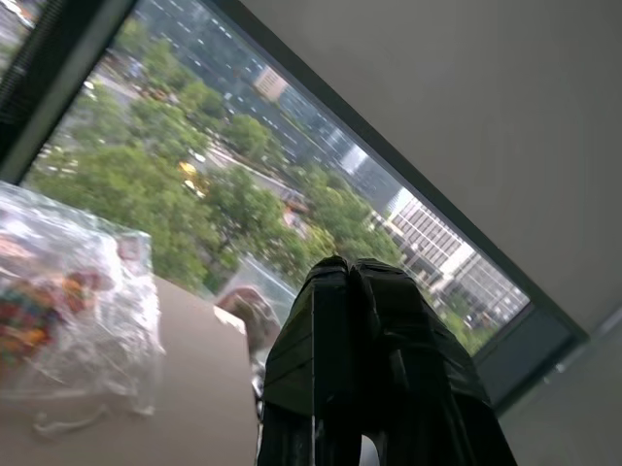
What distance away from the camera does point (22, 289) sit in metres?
0.317

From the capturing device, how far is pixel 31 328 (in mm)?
322

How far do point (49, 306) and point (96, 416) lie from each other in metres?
0.104

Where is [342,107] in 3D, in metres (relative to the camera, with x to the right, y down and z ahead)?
(0.063, -0.223, 0.675)

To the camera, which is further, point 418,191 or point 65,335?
point 418,191

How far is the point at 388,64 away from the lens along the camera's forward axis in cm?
64.0

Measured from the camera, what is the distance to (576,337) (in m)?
0.916

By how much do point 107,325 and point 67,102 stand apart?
0.481 meters

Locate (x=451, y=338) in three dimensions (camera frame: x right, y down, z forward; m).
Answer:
(0.025, 0.018, 0.066)

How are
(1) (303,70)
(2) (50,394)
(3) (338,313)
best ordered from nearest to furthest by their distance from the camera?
(3) (338,313) < (2) (50,394) < (1) (303,70)

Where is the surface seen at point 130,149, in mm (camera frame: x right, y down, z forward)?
(-365, -174, 791)

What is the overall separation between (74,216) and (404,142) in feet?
1.777

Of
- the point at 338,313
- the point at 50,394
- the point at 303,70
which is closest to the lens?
the point at 338,313

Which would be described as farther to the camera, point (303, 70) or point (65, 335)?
point (303, 70)

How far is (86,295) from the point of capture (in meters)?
0.364

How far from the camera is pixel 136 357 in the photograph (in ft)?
1.262

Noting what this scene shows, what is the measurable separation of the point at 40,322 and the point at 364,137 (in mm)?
572

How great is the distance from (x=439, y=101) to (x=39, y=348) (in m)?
0.671

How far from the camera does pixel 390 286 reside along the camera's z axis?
7.3cm

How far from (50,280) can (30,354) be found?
0.064 meters

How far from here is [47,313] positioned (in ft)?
1.089

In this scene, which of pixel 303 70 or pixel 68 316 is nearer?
pixel 68 316

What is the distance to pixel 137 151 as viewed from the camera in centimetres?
79.3
